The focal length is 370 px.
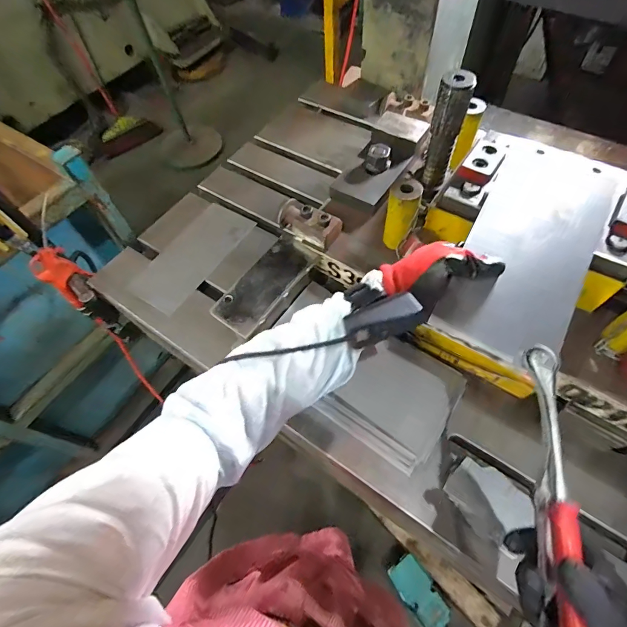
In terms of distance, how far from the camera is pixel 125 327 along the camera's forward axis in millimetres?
759

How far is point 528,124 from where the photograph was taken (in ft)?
3.930

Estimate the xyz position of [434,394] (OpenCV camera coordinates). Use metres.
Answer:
(0.170, 0.114, 0.512)

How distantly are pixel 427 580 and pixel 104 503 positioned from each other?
1167 mm

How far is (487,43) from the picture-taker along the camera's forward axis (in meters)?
1.493

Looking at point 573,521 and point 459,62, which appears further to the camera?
point 459,62

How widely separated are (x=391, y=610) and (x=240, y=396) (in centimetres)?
57.4

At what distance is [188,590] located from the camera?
0.451m

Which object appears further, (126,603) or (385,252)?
(385,252)

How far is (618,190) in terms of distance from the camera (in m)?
0.439

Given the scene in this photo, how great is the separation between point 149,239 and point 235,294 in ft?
1.129

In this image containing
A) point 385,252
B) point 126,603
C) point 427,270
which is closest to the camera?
point 126,603

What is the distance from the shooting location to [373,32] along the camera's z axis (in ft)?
2.804

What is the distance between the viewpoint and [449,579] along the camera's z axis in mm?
1112

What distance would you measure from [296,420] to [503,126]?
3.829 feet

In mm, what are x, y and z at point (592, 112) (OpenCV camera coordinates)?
(1642, -1182, 2159)

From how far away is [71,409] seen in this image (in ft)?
3.764

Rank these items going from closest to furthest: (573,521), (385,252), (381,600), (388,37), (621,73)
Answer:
(573,521)
(385,252)
(381,600)
(388,37)
(621,73)

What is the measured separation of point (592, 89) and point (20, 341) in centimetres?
293.6

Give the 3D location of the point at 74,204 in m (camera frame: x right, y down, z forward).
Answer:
(-0.551, -0.252, 0.846)

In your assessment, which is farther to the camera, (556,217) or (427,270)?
(556,217)

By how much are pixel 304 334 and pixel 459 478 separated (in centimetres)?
30.7

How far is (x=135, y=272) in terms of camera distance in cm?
70.9
